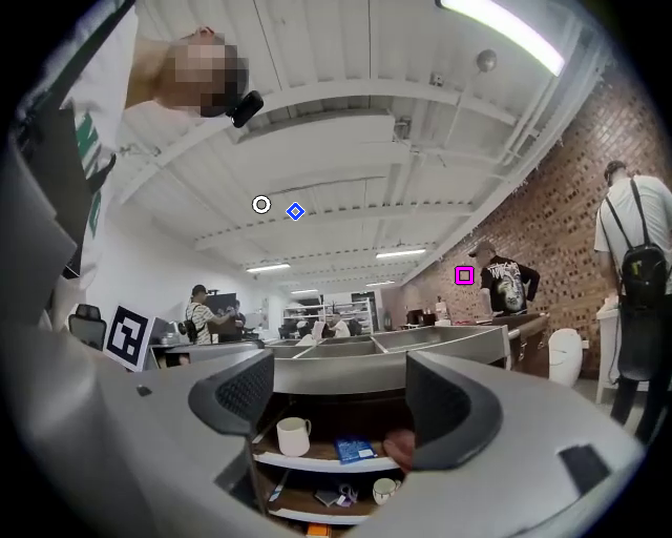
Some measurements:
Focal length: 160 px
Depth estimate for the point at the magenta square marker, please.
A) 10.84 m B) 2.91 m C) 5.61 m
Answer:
B)
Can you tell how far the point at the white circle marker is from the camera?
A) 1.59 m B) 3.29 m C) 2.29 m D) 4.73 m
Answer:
C)
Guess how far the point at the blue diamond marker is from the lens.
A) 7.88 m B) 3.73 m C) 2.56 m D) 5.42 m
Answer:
C)
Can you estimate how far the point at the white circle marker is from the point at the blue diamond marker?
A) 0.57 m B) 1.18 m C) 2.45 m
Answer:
A)
